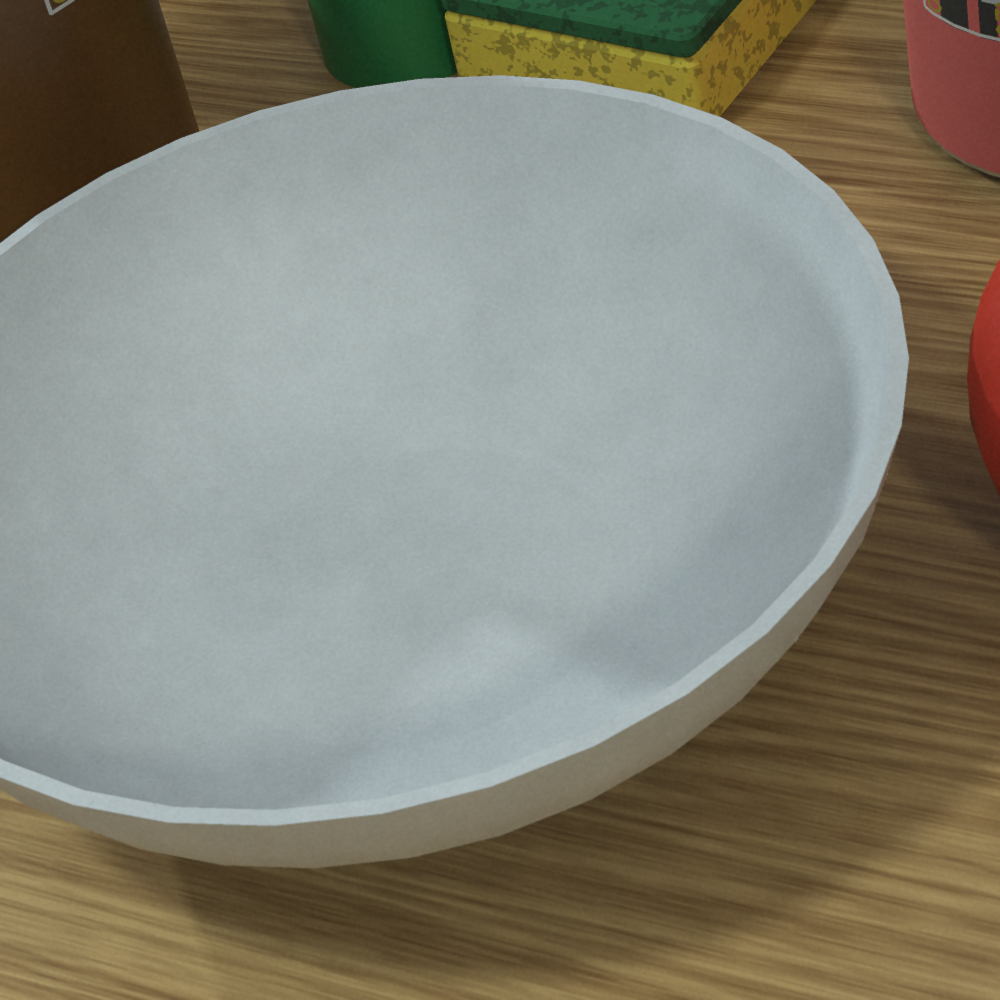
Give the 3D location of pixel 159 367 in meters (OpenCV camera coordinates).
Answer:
(-0.067, -0.026, 0.532)

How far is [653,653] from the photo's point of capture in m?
0.473

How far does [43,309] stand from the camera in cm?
52.1

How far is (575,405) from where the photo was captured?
52.3 cm

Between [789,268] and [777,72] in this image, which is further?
[777,72]

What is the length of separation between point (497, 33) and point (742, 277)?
12.2 cm

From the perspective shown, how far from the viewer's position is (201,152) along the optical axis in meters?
0.531

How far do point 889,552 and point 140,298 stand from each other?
6.18 inches

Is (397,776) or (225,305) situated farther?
(225,305)

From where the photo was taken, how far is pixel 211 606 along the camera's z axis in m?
0.504

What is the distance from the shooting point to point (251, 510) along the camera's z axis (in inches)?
20.49

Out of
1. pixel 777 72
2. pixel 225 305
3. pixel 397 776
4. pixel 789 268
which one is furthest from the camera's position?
pixel 777 72

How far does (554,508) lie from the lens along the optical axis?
0.506 metres

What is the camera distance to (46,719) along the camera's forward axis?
47.0 cm

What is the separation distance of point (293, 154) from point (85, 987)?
6.94 inches

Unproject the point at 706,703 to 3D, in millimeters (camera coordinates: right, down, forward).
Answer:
(32, 31, 409)

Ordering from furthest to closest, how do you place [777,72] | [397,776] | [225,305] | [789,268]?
1. [777,72]
2. [225,305]
3. [789,268]
4. [397,776]

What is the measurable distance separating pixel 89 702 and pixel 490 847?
0.261ft

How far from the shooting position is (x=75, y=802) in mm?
407

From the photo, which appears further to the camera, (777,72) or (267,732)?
(777,72)

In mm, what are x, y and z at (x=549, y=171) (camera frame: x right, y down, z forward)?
(10, -65, 529)

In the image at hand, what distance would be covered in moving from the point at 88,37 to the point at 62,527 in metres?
0.104

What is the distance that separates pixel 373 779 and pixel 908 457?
121 mm
